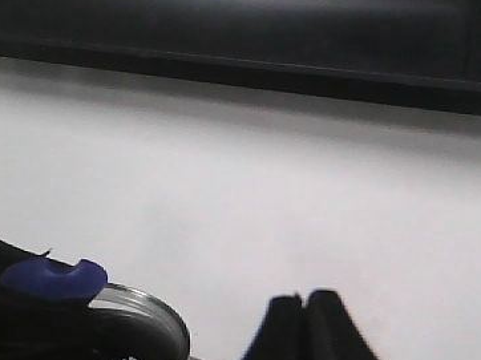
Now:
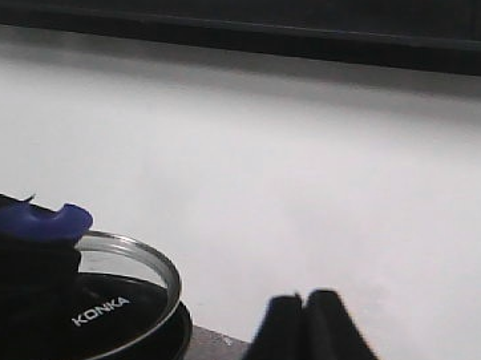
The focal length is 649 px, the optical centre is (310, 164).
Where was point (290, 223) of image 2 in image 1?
[287, 256]
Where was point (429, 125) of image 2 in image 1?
[425, 160]
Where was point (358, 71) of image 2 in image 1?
[354, 106]
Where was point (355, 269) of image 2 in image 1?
[351, 301]
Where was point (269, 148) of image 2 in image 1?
[266, 180]
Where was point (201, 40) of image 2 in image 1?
[200, 76]
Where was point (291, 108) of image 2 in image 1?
[289, 141]
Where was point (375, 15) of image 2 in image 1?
[371, 53]
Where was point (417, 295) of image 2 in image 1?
[413, 328]
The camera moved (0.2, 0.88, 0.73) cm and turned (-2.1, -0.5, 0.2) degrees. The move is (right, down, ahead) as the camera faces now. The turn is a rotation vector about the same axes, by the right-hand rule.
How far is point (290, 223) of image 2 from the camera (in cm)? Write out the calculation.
Match in image 1: (287, 256)
Lens distortion: small
With the camera's turn undone = (287, 256) rotated by (2.1, 0.5, -0.2) degrees = (293, 232)
Shift in y = 232 − 223 = 9 px, too small to triangulate
Estimated depth ≈ 62.4 cm
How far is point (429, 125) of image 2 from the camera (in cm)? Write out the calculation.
Match in image 1: (425, 160)
Lens distortion: small
With the camera's turn undone = (425, 160) rotated by (2.1, 0.5, -0.2) degrees = (431, 136)
Shift in y = 136 − 125 = 11 px
Pixels from centre = 136 − 164 = -28 px
Depth = (focal length × move down − pixels from centre × move ahead) ÷ shift = (649 × 0.88 − (-28) × 0.73) ÷ 11 = (571.12 − (-20.44)) ÷ 11 = 591.56 ÷ 11 = 53.8 cm
